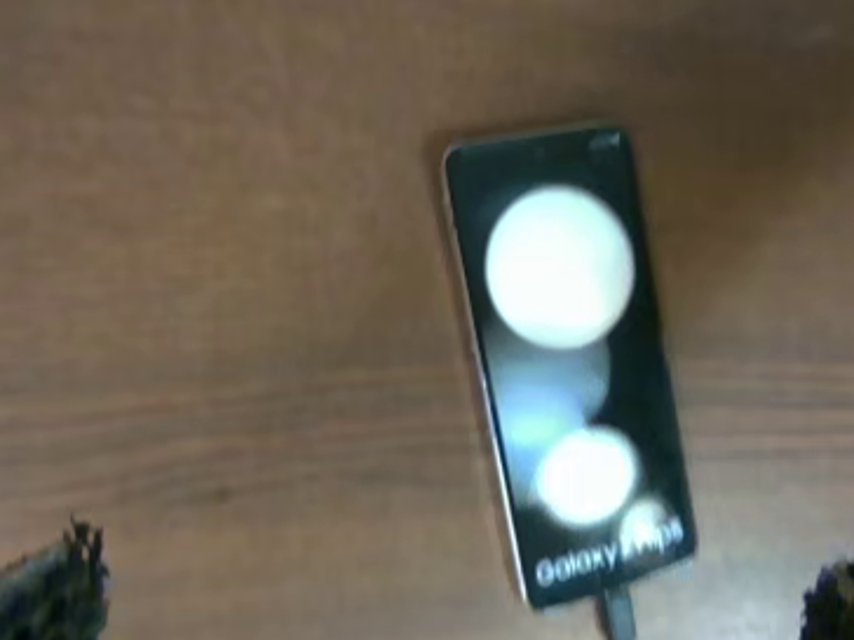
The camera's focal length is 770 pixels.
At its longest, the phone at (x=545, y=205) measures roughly 16.0 cm.
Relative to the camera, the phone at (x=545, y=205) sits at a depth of 25.9 cm.
